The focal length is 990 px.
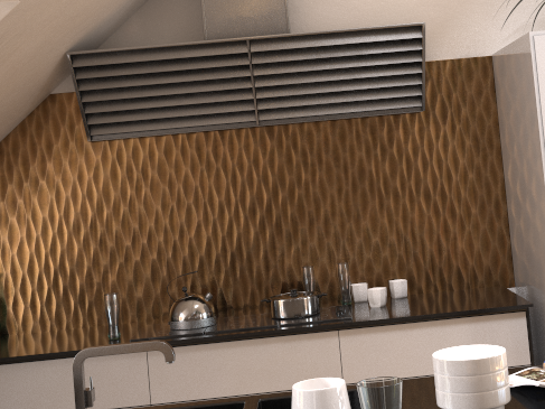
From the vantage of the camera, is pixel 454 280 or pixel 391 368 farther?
pixel 454 280

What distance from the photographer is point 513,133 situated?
426 centimetres

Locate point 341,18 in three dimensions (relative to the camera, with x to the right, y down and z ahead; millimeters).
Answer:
(321, -864, 4560)

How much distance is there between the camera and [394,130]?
4569 millimetres

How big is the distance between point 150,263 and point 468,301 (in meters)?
1.45

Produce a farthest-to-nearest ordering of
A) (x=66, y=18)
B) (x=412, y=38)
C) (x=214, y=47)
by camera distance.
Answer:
(x=412, y=38) > (x=214, y=47) > (x=66, y=18)

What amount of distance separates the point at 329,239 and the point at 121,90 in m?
1.15

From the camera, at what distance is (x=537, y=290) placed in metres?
4.11

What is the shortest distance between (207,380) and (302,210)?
95cm

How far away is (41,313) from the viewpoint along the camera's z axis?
4.65 meters

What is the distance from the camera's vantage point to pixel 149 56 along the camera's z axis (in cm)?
427

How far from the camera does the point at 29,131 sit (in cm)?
462

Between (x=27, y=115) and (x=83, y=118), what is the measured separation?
12.7 inches

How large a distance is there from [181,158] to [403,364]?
4.60ft

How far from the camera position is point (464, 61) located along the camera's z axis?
4548 mm

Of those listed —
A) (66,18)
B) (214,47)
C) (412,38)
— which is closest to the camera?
(66,18)

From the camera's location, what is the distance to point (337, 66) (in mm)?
4324

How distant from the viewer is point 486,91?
455cm

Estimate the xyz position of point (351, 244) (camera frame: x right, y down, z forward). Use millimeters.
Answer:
(367, 184, 4595)

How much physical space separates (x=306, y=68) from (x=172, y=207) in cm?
90

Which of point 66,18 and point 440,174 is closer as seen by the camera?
point 66,18

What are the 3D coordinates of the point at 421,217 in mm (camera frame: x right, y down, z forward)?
(689, 63, 4581)

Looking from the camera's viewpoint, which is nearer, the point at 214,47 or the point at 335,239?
the point at 214,47
